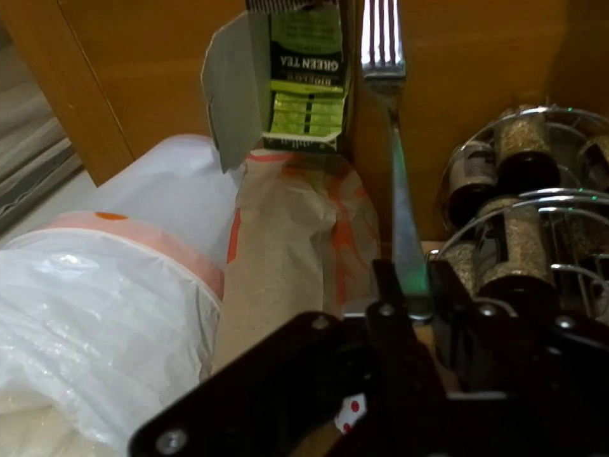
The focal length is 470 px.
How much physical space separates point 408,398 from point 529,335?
0.04 metres

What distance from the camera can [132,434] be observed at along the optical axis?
289mm

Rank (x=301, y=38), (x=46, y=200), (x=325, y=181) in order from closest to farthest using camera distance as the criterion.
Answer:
1. (x=301, y=38)
2. (x=325, y=181)
3. (x=46, y=200)

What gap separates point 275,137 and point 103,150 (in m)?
0.28

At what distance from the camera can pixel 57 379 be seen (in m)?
0.28

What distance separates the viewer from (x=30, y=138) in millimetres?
1069

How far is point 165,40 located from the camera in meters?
0.47

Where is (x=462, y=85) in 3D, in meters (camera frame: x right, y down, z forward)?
(0.144, -0.130, 0.416)

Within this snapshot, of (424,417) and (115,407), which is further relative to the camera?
(115,407)

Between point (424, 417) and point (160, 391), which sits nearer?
point (424, 417)

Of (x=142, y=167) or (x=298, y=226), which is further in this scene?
(x=142, y=167)

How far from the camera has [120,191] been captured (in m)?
0.44

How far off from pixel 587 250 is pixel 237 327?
0.834 feet

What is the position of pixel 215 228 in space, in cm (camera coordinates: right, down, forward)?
(-8.3, 0.0, 44.0)

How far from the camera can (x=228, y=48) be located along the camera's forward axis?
0.32 metres

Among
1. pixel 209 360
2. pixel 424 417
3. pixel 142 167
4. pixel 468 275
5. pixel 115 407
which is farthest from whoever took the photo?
pixel 142 167

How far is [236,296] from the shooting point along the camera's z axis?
1.093 ft

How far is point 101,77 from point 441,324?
49.3 centimetres

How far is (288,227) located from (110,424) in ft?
0.59

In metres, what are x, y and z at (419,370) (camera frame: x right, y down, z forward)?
(0.023, 0.029, 0.093)

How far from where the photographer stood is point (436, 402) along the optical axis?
0.272ft

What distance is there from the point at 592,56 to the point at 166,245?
38.4cm

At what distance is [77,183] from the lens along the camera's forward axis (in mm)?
1173
